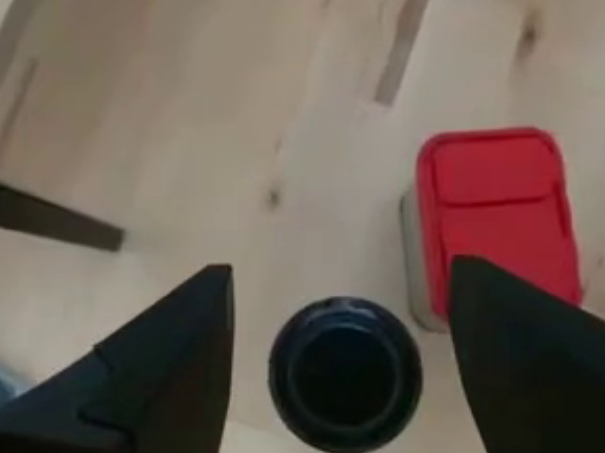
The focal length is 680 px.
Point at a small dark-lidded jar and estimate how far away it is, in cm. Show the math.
Pixel: (347, 374)
Opposite edges: (268, 375), (422, 375)
Size in the image = 422 - 268 = 154 px
Physical size: about 4.4 cm
Depth = focal length * physical size / size in the image = 680 * 4.4 / 154 = 19.4 cm
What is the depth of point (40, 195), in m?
0.323
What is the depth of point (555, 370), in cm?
7.2
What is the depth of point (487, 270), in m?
0.099
